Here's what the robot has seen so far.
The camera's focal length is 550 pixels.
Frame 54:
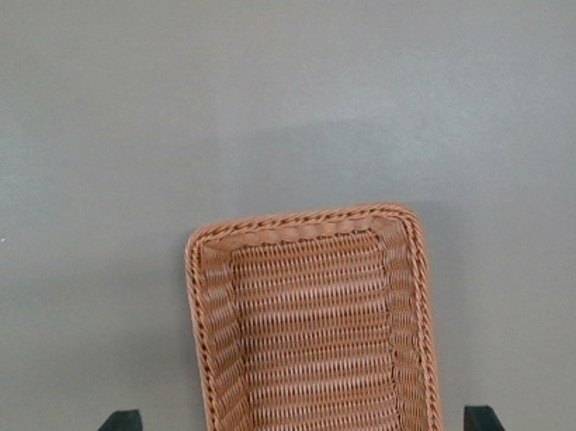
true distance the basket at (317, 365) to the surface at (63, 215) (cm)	32.8
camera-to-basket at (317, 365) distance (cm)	61.5
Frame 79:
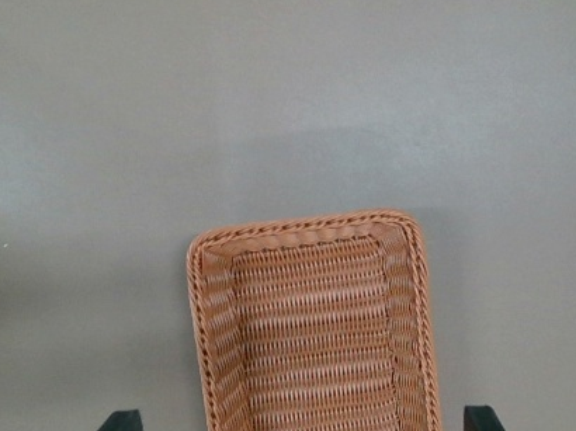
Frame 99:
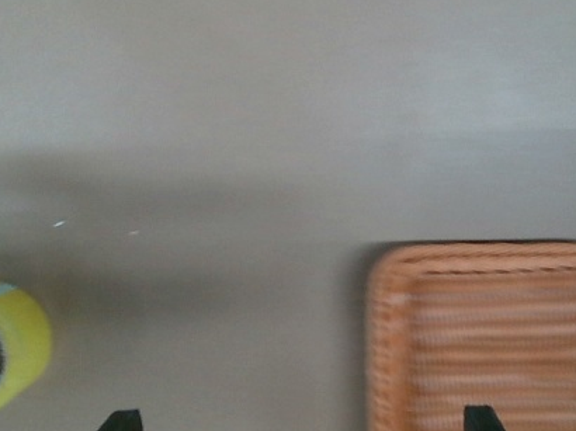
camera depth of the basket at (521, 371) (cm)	49.1
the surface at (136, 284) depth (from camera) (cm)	51.9
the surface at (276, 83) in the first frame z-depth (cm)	60.3
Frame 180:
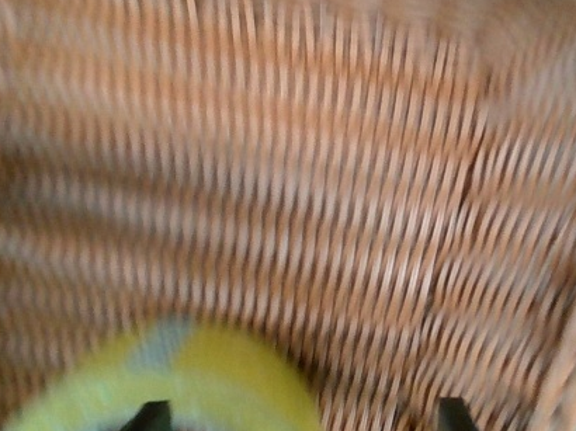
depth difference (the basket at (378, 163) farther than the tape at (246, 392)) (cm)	2.7
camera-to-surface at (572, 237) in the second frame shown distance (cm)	59.6
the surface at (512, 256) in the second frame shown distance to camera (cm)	60.2
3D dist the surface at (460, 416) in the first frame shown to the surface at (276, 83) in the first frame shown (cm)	43.5
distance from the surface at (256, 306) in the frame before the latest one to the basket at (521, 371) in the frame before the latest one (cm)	25.7
